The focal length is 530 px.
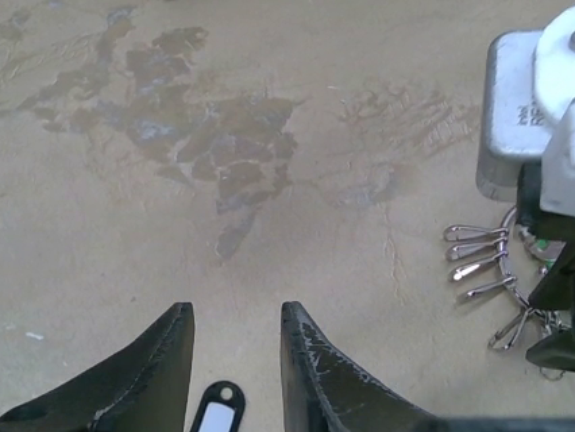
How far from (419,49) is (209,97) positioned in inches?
5.94

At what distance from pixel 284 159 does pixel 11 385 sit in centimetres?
19.5

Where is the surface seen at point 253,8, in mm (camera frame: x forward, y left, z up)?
(377, 25, 148)

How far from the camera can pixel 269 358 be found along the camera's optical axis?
0.895 feet

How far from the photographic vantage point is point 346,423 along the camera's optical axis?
2.84 inches

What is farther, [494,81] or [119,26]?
[119,26]

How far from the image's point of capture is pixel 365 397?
0.09m

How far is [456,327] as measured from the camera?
0.29m

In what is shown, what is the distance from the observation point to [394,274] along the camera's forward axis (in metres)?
0.30

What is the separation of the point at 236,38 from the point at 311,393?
31.9cm

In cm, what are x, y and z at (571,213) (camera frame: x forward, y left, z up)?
(11.3, -6.0, 0.0)

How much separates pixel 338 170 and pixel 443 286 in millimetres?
92

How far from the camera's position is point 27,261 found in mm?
284

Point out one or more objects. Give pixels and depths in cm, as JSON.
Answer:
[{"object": "white label", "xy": [209, 427], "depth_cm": 25.3}, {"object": "clips", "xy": [489, 262], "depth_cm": 30.6}]

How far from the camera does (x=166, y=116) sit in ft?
1.09

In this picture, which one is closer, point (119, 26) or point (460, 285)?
point (460, 285)

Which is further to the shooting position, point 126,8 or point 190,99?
point 126,8

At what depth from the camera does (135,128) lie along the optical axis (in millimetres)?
327
